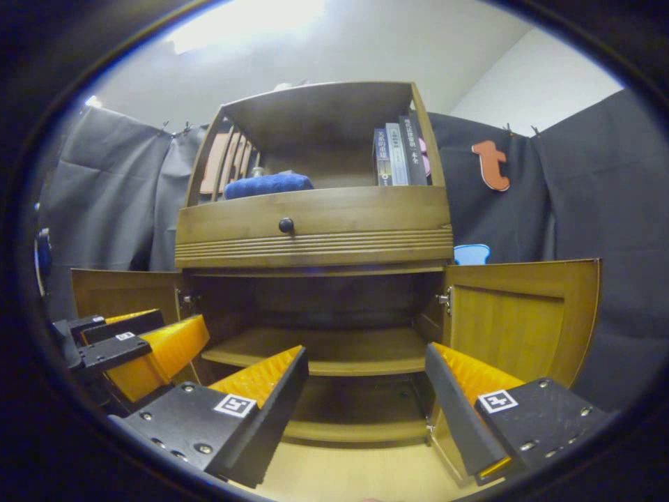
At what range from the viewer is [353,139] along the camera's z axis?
68.0 cm

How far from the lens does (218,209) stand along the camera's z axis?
372 mm

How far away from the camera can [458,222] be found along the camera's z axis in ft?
2.40

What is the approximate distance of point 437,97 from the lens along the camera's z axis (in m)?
2.12

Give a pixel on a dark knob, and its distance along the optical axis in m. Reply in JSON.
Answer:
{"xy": [286, 225], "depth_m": 0.335}

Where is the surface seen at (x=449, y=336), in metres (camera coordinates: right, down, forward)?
(0.182, 0.158, 0.303)

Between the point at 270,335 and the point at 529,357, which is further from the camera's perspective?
the point at 270,335

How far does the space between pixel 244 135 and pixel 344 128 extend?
13.90 inches

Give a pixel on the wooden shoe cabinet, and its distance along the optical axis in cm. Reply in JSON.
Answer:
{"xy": [314, 237], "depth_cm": 34.1}

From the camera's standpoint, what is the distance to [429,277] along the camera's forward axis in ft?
1.40

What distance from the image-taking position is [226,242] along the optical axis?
356 mm

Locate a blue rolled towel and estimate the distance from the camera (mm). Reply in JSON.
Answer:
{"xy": [270, 185], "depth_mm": 401}

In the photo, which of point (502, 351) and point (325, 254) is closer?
point (502, 351)

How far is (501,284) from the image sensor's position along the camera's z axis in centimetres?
18.3

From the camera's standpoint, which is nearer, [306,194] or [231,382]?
[231,382]

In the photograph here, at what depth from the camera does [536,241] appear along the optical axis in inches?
25.26

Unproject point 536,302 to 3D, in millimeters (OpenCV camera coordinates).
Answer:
(175, 52, 130)

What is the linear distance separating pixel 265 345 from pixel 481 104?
2710mm

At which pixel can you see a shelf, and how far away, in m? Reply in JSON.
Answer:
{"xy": [328, 351], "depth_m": 0.435}

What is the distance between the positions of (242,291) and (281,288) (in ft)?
0.39

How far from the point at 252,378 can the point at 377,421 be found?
581mm
